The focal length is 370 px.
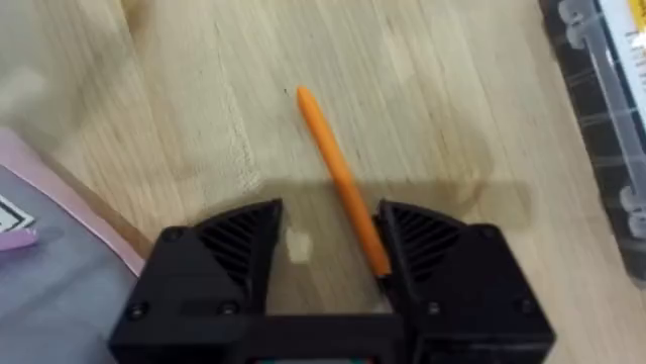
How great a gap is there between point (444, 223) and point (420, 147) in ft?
0.190

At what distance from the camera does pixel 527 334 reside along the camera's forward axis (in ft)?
0.364

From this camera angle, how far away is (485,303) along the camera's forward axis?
0.122m

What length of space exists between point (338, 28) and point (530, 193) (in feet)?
0.476

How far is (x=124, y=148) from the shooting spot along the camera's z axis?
0.683 ft

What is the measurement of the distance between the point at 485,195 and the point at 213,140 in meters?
0.158

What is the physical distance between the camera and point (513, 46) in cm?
21.3

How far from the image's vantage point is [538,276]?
212 millimetres

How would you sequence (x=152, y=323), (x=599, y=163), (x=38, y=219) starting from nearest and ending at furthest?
(x=152, y=323), (x=38, y=219), (x=599, y=163)

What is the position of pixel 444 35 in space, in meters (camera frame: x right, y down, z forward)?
(0.067, -0.081, 0.212)

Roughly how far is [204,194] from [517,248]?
0.181 m

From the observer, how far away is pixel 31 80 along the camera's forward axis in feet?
0.681

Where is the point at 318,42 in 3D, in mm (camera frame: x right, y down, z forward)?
(-5, -76, 211)

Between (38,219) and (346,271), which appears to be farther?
(346,271)

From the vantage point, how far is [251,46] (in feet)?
0.689

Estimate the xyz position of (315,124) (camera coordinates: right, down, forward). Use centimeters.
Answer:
(-0.7, -2.9, 20.7)

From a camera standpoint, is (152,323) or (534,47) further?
(534,47)

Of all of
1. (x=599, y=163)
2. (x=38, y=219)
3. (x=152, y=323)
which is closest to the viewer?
(x=152, y=323)

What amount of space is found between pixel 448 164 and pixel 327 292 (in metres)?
0.101

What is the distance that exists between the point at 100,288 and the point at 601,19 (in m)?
0.265

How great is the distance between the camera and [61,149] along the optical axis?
8.17 inches

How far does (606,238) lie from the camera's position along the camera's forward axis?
0.699 feet
